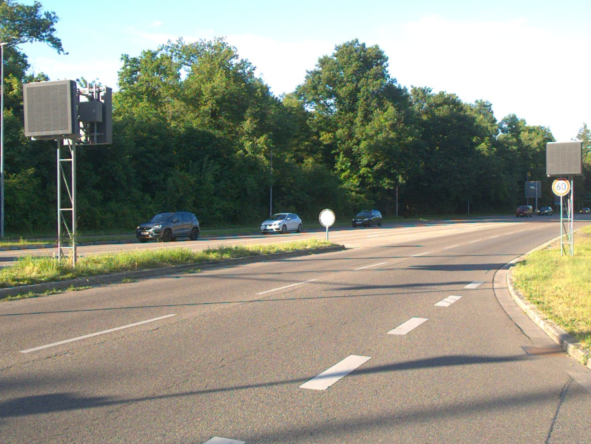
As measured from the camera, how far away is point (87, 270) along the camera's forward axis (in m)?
13.8

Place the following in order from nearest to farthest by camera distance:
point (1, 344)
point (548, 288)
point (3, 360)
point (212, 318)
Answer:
point (3, 360)
point (1, 344)
point (212, 318)
point (548, 288)

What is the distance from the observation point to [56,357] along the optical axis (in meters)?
6.90

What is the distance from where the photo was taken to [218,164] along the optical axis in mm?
57288

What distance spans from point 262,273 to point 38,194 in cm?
2994

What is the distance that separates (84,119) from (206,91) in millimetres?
45132

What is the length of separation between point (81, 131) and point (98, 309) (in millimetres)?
5524

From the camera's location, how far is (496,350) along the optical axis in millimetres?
7797

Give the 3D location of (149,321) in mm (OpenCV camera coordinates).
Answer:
(-1992, 1291, 9121)

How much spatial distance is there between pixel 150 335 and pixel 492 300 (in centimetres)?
649

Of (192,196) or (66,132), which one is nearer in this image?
(66,132)

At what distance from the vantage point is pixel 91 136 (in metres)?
14.3

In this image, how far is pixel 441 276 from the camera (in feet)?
51.6

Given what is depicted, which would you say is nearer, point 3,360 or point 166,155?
point 3,360

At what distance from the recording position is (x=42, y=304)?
1059 cm

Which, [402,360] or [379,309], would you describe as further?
[379,309]

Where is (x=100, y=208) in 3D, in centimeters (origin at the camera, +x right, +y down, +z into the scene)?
(-1350, -88, 4590)

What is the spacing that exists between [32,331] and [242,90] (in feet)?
170

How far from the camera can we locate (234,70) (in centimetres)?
6153

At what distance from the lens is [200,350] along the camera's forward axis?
290 inches

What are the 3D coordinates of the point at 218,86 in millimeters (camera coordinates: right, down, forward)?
(-6635, -11105, 57339)

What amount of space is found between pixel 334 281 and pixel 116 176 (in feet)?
122

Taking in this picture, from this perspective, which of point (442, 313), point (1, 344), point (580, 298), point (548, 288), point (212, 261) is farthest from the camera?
point (212, 261)
